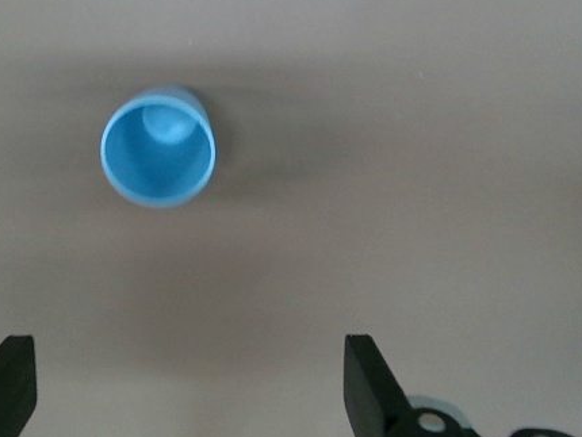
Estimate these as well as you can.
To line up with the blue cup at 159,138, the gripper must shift left.
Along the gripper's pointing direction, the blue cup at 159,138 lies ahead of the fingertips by 30.8 cm.
